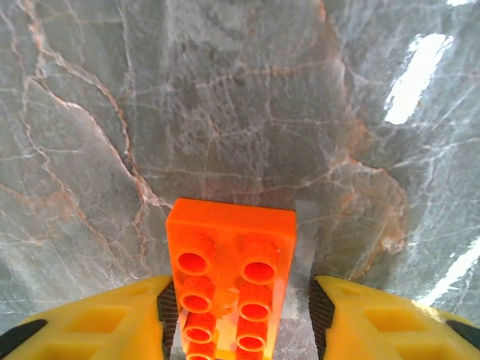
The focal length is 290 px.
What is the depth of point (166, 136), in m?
0.068
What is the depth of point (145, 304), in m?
0.069
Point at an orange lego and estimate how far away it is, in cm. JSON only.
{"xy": [232, 250], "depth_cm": 7.2}
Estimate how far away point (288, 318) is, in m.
0.101
